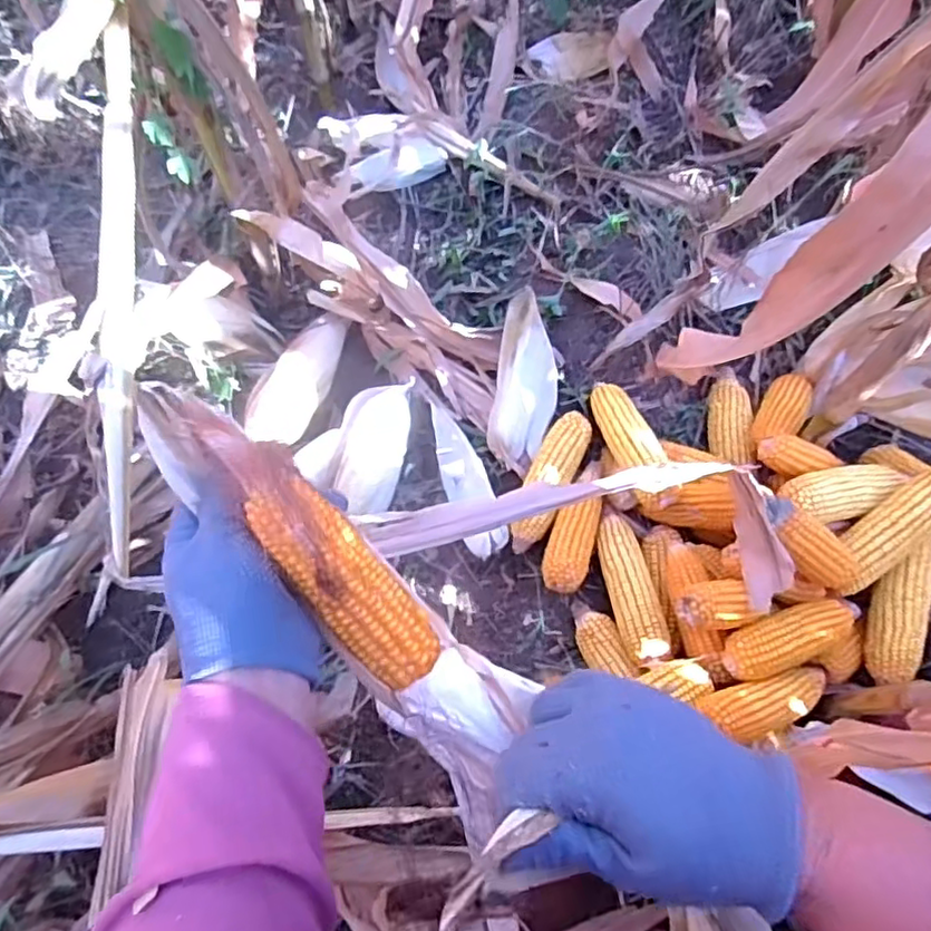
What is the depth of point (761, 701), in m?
0.65
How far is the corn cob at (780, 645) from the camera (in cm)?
68.8
